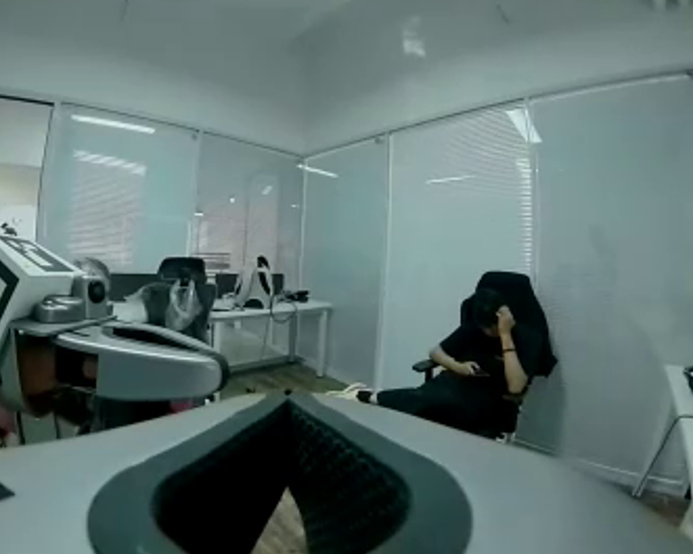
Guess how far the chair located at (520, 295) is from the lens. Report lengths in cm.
Depth: 179.1 centimetres.
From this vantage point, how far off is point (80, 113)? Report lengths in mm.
It's 1713 millimetres away.
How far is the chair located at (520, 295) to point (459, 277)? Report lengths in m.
~0.563 metres
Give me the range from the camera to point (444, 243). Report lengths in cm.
Somewhere near 237.1 centimetres.
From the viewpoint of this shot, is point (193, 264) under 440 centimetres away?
yes
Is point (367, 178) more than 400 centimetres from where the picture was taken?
no
